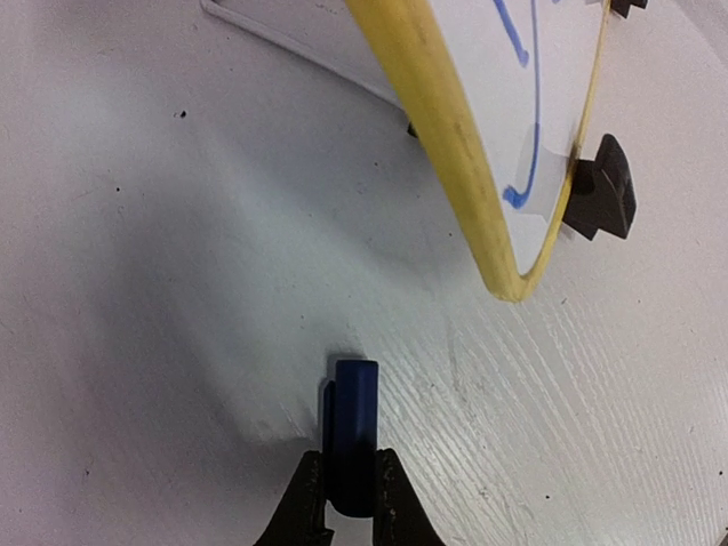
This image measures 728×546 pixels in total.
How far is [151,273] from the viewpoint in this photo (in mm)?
100

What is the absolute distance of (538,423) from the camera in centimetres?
10.8

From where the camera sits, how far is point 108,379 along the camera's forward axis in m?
0.093

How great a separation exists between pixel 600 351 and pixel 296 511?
0.356ft

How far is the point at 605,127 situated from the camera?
134 millimetres

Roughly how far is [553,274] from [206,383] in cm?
11.1

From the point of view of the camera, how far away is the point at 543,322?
0.375ft

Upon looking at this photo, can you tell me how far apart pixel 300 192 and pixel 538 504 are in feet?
0.411

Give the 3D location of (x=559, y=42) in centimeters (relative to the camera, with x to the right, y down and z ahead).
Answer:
(4.3, -5.0, 6.7)

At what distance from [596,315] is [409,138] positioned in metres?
0.087

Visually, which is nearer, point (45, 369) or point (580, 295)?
point (45, 369)

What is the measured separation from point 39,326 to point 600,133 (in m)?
0.216

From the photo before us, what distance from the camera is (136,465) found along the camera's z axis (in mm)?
90

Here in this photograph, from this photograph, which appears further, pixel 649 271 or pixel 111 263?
pixel 649 271

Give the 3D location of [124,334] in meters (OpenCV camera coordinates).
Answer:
(-0.069, 0.018, 0.096)

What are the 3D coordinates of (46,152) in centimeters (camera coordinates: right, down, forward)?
(-11.2, -4.2, 10.1)

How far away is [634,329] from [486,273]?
97 mm

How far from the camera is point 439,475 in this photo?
4.01 inches

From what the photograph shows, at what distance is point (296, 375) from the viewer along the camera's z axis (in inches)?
3.99

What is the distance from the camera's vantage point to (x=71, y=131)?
4.07 inches

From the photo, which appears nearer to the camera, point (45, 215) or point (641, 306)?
point (45, 215)
